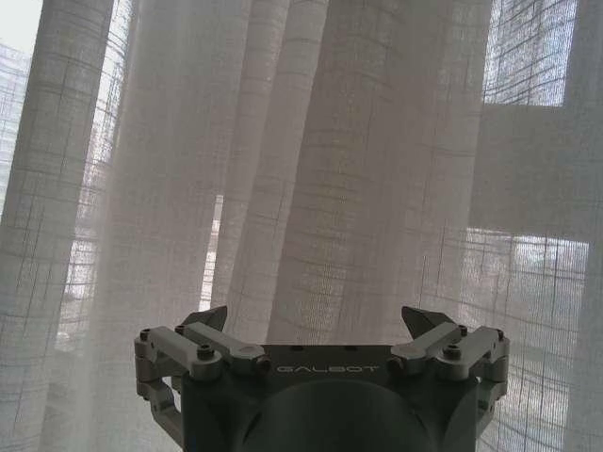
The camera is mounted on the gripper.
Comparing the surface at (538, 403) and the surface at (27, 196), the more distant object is the surface at (27, 196).
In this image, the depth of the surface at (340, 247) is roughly 206 millimetres.
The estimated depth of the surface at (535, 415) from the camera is 189 millimetres.
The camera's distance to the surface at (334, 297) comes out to 203 millimetres.
